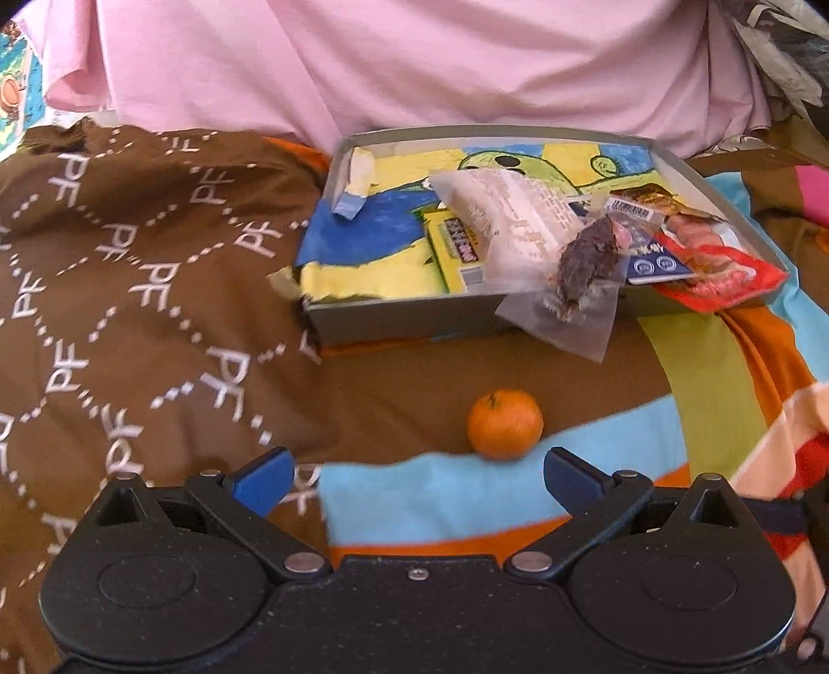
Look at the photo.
Horizontal move in the image needed to bring the orange at [505, 422] to the large pink cloth at [309, 71]: left.
versus the orange at [505, 422], the large pink cloth at [309, 71] in camera depth: farther
Considering only the image's vertical axis, the way the orange at [505, 422] lies from the large pink cloth at [309, 71] is down.
